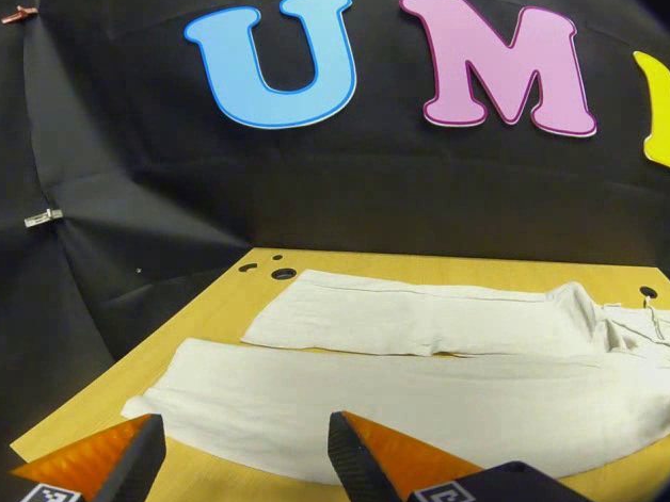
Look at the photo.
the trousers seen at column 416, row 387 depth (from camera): 360 millimetres
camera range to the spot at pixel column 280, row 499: 230 millimetres
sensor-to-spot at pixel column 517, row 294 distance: 523 millimetres
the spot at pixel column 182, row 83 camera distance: 520 millimetres
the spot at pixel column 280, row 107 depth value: 514 millimetres
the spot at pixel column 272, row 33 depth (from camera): 447 millimetres
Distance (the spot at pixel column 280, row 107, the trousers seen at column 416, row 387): 503 millimetres
